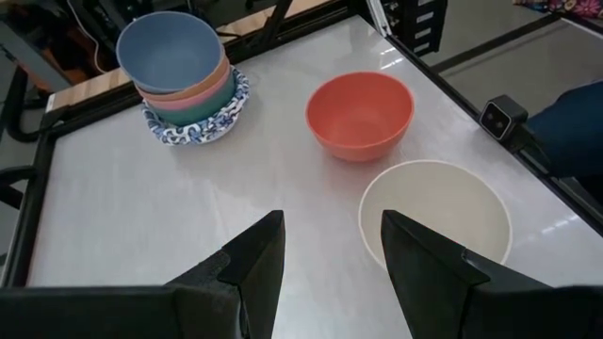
Taking the blue bowl at pixel x=168, y=42 as reference, the plain red bowl at pixel x=361, y=106 appears on the right side in the photo.
the way the pink bowl at pixel x=176, y=104 has to move sideways to be horizontally centred in the shot: right.
If the robot picked up the blue-patterned bowl at pixel x=205, y=131, it would carry it to the plain red bowl at pixel x=361, y=106 by moving it to the right in the frame.
